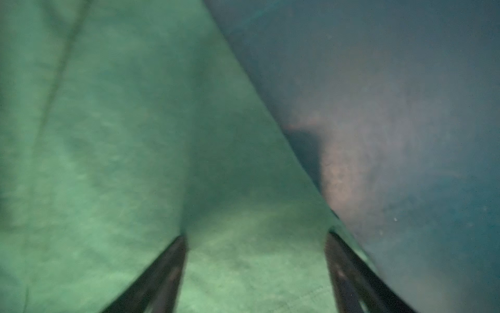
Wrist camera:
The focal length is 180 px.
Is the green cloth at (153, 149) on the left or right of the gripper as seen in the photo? Pretty sure it's left.
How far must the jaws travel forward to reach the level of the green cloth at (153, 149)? Around 1.4 cm to go.
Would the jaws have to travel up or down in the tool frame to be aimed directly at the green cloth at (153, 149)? Go up.
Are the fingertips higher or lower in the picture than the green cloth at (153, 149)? In the picture, the fingertips appear lower than the green cloth at (153, 149).
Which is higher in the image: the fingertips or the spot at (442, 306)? In the image, the fingertips appear higher than the spot at (442, 306).
